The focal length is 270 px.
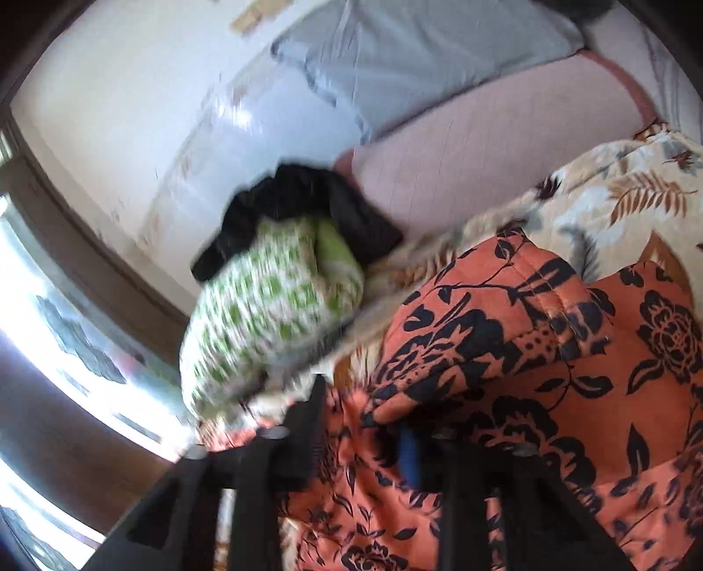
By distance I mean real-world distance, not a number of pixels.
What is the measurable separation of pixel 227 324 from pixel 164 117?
0.719 metres

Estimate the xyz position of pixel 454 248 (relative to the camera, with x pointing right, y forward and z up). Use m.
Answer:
(0.160, 0.410, 0.100)

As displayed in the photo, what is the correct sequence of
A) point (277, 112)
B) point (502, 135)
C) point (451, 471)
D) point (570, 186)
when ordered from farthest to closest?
1. point (277, 112)
2. point (502, 135)
3. point (570, 186)
4. point (451, 471)

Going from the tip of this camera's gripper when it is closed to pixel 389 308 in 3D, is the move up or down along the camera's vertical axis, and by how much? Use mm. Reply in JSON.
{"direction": "up", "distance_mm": 38}

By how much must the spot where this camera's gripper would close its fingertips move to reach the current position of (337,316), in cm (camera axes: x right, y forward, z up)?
(-2.9, 26.3, 2.8)

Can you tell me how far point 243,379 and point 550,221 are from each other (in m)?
0.576

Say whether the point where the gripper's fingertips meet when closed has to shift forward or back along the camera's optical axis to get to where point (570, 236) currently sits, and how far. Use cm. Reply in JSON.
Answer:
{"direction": "forward", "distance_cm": 14.2}

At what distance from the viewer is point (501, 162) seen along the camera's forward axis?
1.110 ft

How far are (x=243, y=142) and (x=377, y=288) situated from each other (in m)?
0.561

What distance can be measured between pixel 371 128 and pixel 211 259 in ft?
1.358

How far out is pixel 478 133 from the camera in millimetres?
339

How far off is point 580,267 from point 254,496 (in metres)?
0.367

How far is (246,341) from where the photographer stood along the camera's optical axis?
42.4 cm

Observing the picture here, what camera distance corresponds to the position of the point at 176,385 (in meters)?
0.857

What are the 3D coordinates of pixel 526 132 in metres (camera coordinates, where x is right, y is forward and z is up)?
(0.278, 0.303, 0.290)

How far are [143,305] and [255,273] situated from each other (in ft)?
2.669

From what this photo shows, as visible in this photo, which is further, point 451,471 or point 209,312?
point 209,312

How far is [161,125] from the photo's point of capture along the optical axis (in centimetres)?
52.2

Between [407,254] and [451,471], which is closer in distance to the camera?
[451,471]

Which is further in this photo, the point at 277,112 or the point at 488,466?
the point at 277,112

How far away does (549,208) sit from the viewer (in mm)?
314

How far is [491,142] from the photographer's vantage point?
1.095 ft

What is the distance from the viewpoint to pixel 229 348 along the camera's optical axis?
1.425ft

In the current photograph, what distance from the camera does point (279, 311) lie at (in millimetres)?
403

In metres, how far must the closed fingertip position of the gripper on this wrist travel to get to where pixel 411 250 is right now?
0.351

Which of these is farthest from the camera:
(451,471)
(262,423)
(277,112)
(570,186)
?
(277,112)

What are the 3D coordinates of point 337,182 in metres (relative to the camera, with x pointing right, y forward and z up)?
(-0.035, 0.455, 0.235)
